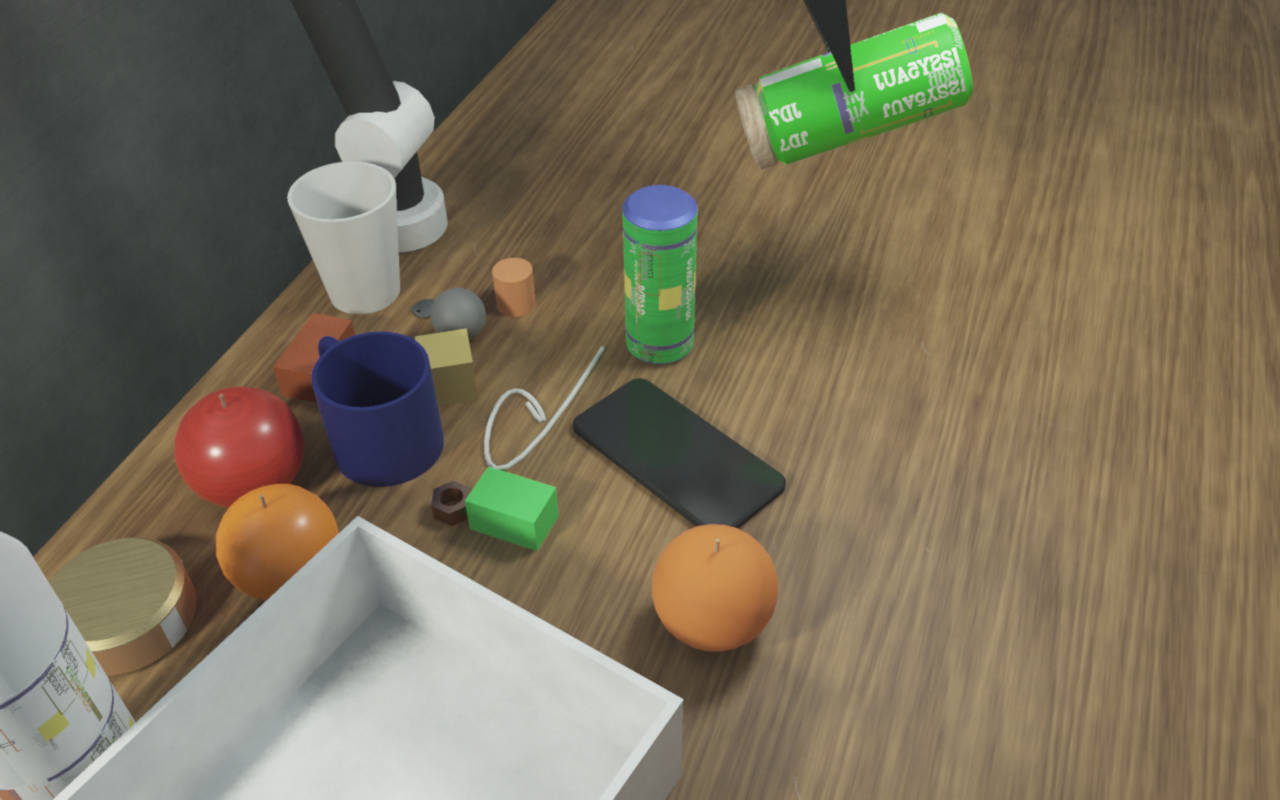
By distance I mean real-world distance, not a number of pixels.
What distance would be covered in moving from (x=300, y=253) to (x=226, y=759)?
97.9 centimetres

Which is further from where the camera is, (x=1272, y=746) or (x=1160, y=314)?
(x=1160, y=314)

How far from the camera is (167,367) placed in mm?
1309

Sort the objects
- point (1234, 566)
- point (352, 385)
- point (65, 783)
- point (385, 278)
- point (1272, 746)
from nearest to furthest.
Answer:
point (65, 783)
point (1272, 746)
point (1234, 566)
point (352, 385)
point (385, 278)

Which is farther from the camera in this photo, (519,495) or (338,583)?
(519,495)

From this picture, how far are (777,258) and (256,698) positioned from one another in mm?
554

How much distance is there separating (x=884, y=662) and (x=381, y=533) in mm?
310

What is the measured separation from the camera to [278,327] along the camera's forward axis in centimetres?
91.7

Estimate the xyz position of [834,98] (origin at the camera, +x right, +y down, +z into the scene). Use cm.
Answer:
(13.1, -20.3, 76.6)

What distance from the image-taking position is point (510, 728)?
653 mm

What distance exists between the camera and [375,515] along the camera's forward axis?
773 millimetres

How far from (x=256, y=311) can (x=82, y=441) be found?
30.4 cm

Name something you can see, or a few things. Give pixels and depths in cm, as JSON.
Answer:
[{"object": "can", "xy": [127, 601], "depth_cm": 68.2}, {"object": "jar", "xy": [879, 103], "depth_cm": 76.4}]

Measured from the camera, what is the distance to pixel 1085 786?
0.627 metres

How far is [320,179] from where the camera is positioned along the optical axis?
2.967 feet

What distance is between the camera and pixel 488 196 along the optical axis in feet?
3.435

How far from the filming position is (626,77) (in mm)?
1204

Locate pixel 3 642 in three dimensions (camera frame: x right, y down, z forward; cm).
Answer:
(-27.4, 10.5, 48.9)
